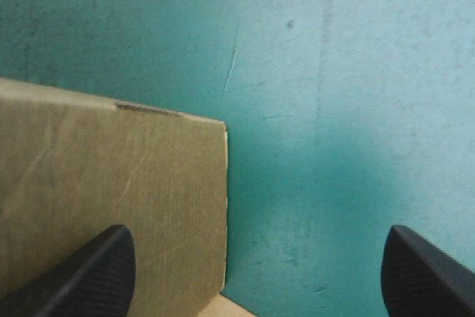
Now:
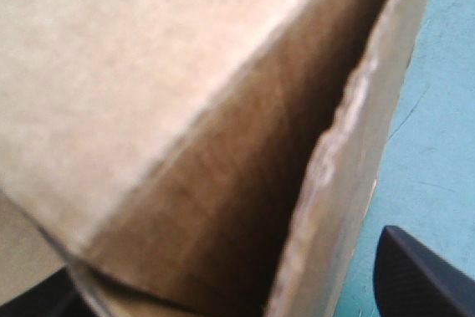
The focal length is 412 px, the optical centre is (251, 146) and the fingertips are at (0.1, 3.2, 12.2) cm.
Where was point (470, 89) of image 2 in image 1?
[275, 8]
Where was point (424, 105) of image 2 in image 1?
[242, 42]
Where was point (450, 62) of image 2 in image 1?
out of view
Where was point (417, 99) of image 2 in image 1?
[234, 38]
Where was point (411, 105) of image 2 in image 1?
[230, 47]
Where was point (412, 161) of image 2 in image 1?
[251, 102]
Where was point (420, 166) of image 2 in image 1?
[258, 104]
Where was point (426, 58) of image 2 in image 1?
out of view
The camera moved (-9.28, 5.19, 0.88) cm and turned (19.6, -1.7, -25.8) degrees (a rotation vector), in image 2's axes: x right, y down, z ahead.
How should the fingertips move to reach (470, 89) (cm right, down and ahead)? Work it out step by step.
Match in image 1: (275, 8)
Lens distortion: small
With the camera's turn undone = (275, 8) rotated by (-19.6, 1.7, 25.8) degrees = (310, 175)
Parallax in x = 310 - 470 = -160 px
Pixels from centre = 310 - 251 = 59 px
Depth = (focal length × move right - pixels from centre × move ahead) / parallax = (412 × (-9.28) - 59 × 0.88) / (-160) = (-3823.36 - 51.92) / (-160) = -3875.28 / (-160) = 24.2 cm
Right of the camera ≈ 12.7 cm
Down from the camera ≈ -3.3 cm
Offset = (right, down, depth) - fingertips = (12.7, -3.3, 24.2) - (0.1, 3.2, 12.2) = (12.6, -6.5, 12.0) cm
Would closing now pinch that exact spot? no
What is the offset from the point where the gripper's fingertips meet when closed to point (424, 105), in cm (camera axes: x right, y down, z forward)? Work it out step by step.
Match in image 1: (242, 42)
Lens distortion: small
With the camera's turn undone = (242, 42) rotated by (-19.6, 1.7, 25.8) degrees = (268, 190)
Parallax in x = 268 - 424 = -156 px
Pixels from centre = 268 - 251 = 17 px
Depth = (focal length × move right - pixels from centre × move ahead) / parallax = (412 × (-9.28) - 17 × 0.88) / (-156) = (-3823.36 - 14.96) / (-156) = -3838.32 / (-156) = 24.6 cm
Right of the camera = (x - centre x) × depth / focal length = (424 - 251) × 24.6 / 412 = 10.3 cm
Down from the camera = (y - centre y) × depth / focal length = (105 - 146) × 24.6 / 412 = -2.4 cm
Offset = (right, down, depth) - fingertips = (10.3, -2.4, 24.6) - (0.1, 3.2, 12.2) = (10.2, -5.6, 12.4) cm
Would closing now pinch that exact spot? no
